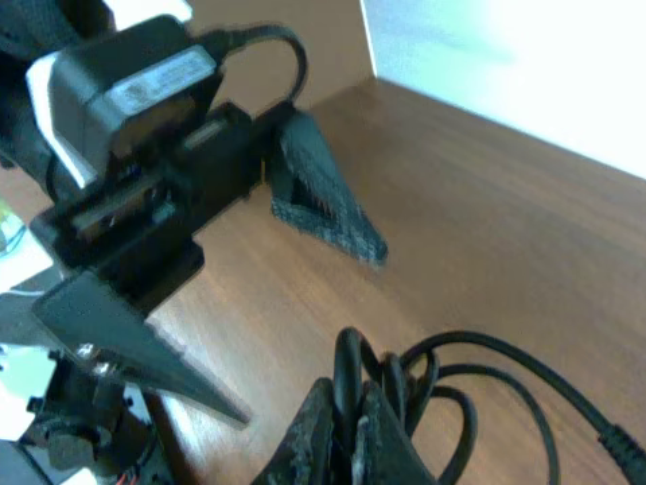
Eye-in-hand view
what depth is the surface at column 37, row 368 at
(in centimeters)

39.0

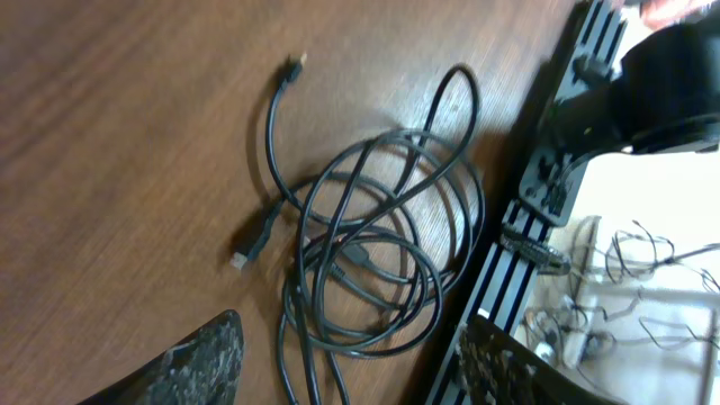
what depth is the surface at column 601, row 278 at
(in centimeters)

148.8

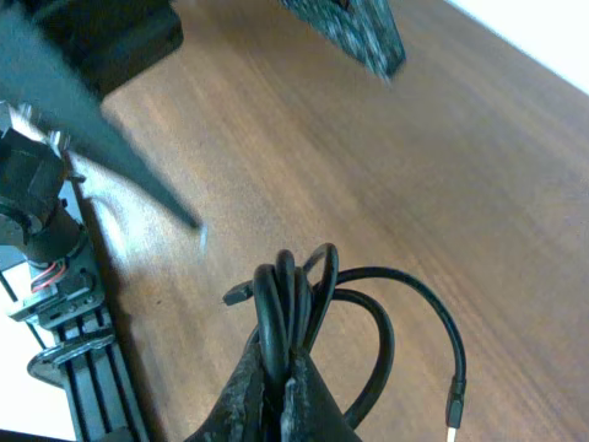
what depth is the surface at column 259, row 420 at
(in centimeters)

6.2

